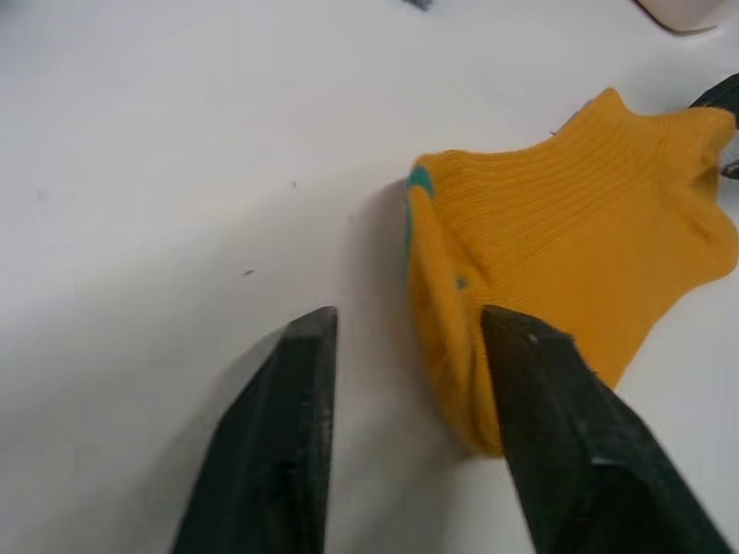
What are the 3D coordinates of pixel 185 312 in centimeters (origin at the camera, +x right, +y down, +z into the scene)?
(-3.8, 0.8, 9.3)

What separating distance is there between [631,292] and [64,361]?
15.1 cm

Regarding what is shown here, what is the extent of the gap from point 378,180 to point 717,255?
0.147 metres

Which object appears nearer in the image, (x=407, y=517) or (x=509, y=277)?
(x=407, y=517)

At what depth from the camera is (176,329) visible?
0.298 feet

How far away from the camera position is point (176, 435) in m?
0.082

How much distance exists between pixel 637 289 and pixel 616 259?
0.038 feet

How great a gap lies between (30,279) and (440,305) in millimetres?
80

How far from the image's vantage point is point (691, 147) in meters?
0.187

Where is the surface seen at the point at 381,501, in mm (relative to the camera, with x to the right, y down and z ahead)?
(2, 45, 90)

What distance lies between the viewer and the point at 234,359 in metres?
0.093

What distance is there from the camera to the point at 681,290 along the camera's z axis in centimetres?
16.3

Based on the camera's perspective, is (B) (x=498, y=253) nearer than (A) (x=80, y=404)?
No

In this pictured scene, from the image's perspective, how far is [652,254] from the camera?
15.8 centimetres

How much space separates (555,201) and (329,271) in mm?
81

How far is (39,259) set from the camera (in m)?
0.087

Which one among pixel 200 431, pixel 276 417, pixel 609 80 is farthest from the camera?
pixel 609 80

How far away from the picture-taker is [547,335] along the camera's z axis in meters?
0.077

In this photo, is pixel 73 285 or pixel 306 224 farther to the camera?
pixel 306 224

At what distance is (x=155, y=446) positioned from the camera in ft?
0.263

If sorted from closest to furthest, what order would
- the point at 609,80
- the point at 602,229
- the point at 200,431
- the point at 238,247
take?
1. the point at 200,431
2. the point at 238,247
3. the point at 602,229
4. the point at 609,80

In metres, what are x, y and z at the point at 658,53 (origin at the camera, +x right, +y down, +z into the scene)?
(0.188, -0.144, 0.294)

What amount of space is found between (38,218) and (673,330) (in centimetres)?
18.6
